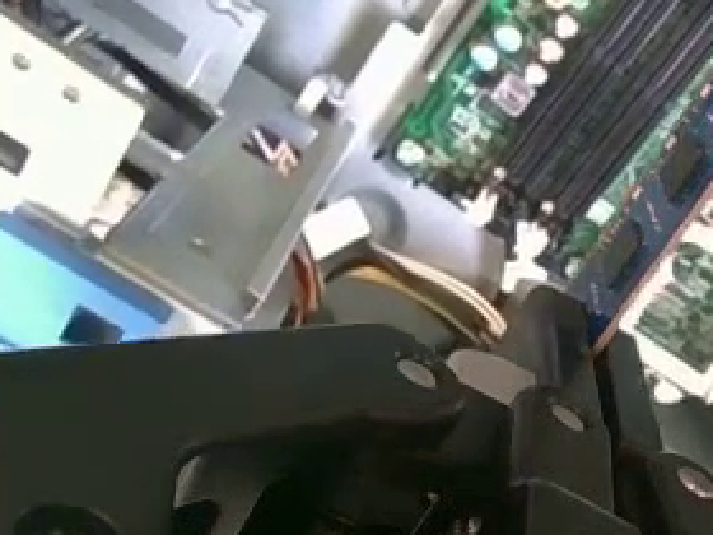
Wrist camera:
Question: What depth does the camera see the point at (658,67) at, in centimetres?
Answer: 32.1

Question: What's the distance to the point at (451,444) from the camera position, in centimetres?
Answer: 10.9

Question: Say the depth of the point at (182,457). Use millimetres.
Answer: 84

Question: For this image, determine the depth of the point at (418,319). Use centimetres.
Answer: 38.7

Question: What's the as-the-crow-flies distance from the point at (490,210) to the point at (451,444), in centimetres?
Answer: 23.3

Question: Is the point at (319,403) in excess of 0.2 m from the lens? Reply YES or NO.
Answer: NO

